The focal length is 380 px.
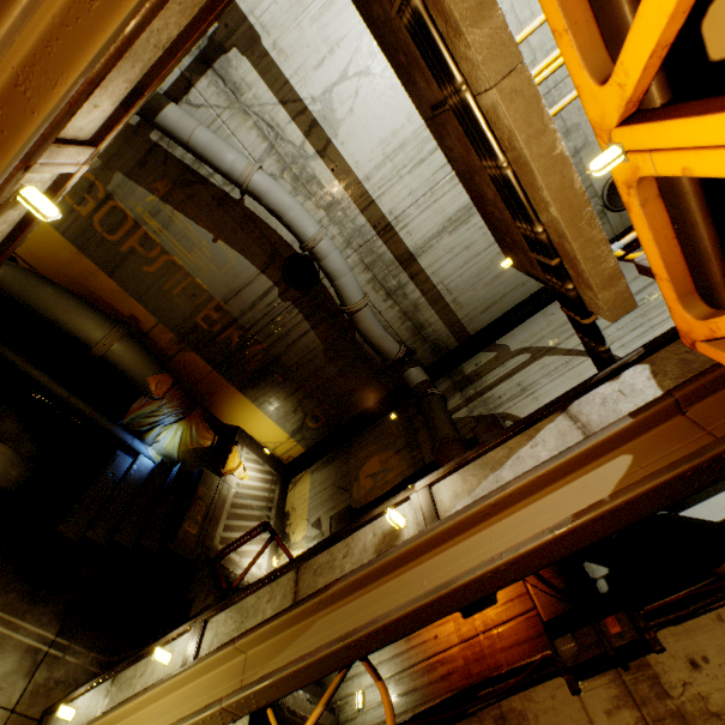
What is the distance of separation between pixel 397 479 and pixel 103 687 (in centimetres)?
527

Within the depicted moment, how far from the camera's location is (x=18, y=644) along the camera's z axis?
5202mm

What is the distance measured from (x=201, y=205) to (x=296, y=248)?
205 centimetres

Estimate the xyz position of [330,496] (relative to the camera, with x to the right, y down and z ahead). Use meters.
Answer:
(-0.76, 3.12, 8.90)

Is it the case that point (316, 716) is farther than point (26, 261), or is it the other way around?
point (26, 261)

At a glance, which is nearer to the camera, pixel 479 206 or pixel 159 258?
pixel 479 206

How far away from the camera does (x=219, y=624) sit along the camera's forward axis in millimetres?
4086

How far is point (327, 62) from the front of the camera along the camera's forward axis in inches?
270

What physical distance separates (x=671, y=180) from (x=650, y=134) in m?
0.32

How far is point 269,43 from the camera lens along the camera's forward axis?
6677 mm

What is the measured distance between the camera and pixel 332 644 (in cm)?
278

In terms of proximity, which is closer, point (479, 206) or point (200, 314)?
point (479, 206)

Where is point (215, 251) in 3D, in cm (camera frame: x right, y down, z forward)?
(-317, -239, 818)

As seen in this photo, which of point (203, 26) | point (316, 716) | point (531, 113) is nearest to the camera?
point (203, 26)

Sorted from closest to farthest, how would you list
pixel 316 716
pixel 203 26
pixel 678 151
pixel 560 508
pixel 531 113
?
pixel 678 151
pixel 203 26
pixel 531 113
pixel 560 508
pixel 316 716

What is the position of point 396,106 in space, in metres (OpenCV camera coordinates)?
(0.62, -4.83, 7.23)

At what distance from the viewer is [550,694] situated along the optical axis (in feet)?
13.3

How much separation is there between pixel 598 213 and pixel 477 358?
4018mm

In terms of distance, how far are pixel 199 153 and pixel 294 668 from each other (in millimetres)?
7064

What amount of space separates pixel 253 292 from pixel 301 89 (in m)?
4.04

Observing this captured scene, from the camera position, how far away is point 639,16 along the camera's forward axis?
1164mm

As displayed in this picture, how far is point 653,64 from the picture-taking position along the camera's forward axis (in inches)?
50.8

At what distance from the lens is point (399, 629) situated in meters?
2.69
